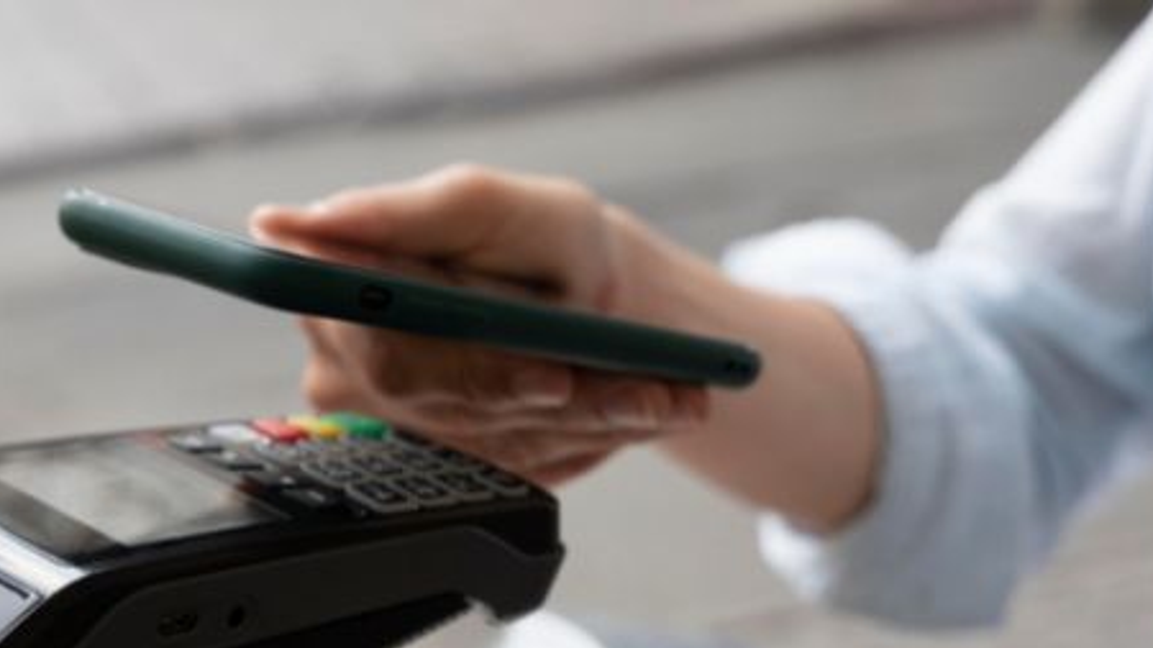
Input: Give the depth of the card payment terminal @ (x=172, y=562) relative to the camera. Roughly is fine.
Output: About 24 inches.
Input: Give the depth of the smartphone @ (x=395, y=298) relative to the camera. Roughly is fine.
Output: About 26 inches.
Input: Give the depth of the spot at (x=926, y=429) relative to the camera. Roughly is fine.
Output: About 36 inches.
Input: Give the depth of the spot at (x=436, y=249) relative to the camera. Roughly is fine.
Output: About 32 inches.
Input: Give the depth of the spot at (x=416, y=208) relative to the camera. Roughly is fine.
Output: About 31 inches.
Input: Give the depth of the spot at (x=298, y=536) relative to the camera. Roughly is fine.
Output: About 25 inches.
